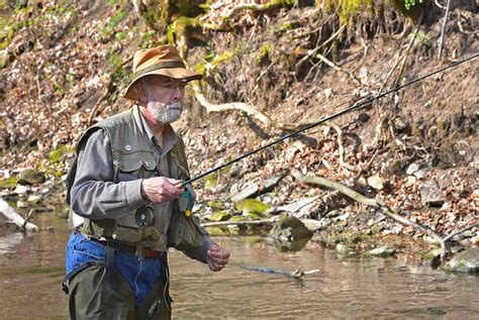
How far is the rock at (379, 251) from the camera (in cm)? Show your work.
Endpoints: (368, 251), (395, 251)
Real span: about 28.2 cm
Span in pixels = 395 - 368 = 27 px
Focal length: about 910 px
Distance = focal length * real span / span in pixels = 910 * 28.2 / 27 = 950.4 cm
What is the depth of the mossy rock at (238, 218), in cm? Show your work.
Endpoints: (230, 219), (246, 218)
Real span: about 19.6 cm
Span in pixels = sqrt((246 - 230)^2 + (219 - 218)^2) = 16 px
Distance = focal length * real span / span in pixels = 910 * 19.6 / 16 = 1114.8 cm
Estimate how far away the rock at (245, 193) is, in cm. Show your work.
Endpoints: (232, 201), (258, 185)
Real span: about 38.9 cm
Span in pixels = sqrt((258 - 232)^2 + (201 - 185)^2) = 31 px
Distance = focal length * real span / span in pixels = 910 * 38.9 / 31 = 1141.9 cm
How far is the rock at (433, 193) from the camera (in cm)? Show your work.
Endpoints: (431, 179), (431, 206)
Real span: about 30.3 cm
Span in pixels = 206 - 179 = 27 px
Distance = focal length * real span / span in pixels = 910 * 30.3 / 27 = 1021.2 cm
